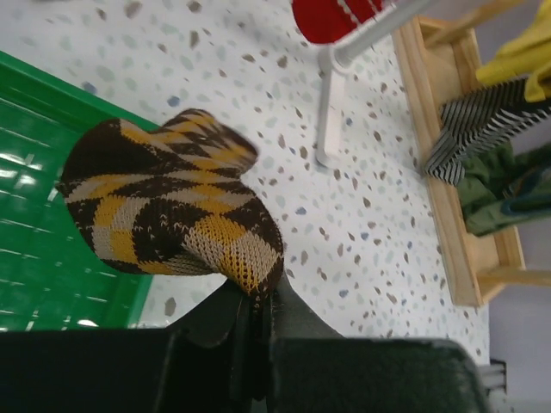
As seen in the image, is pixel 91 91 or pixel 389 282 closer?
pixel 91 91

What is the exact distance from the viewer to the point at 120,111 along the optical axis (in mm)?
309

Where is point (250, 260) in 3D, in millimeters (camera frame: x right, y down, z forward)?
(-9, 16, 105)

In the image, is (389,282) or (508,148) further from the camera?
(508,148)

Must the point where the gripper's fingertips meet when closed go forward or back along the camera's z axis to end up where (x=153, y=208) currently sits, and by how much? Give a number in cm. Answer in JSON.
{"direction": "back", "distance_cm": 2.9}

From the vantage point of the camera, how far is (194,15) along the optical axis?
426 mm

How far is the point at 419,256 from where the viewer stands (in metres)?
0.64

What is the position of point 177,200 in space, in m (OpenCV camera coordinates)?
(-0.037, -0.003, 0.122)

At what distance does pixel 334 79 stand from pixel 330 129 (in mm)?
85

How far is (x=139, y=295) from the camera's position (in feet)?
0.98

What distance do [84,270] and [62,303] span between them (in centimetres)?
3.4

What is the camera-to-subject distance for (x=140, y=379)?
31mm

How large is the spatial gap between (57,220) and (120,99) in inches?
5.72

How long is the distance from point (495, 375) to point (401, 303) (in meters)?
0.36

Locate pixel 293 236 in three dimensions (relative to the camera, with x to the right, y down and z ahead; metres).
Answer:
(0.017, 0.038, 0.476)

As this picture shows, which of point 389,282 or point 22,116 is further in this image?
point 389,282

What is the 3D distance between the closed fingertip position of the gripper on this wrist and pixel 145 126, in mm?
232

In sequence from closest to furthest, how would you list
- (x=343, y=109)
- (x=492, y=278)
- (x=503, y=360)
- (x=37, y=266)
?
(x=37, y=266) → (x=343, y=109) → (x=492, y=278) → (x=503, y=360)

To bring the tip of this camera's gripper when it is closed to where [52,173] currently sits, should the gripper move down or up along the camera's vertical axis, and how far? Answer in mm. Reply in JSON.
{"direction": "up", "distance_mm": 59}

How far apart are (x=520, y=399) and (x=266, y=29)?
907mm

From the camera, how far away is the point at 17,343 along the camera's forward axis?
3.3 cm

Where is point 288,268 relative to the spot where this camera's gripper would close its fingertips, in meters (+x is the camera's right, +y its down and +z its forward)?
(0.019, 0.057, 0.317)

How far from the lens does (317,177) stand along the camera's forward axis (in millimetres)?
513

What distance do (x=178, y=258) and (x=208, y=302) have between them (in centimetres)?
2.9

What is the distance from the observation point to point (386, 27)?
450mm

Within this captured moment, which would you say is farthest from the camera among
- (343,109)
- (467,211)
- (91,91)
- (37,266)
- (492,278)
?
(492,278)

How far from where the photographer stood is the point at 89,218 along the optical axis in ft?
0.41
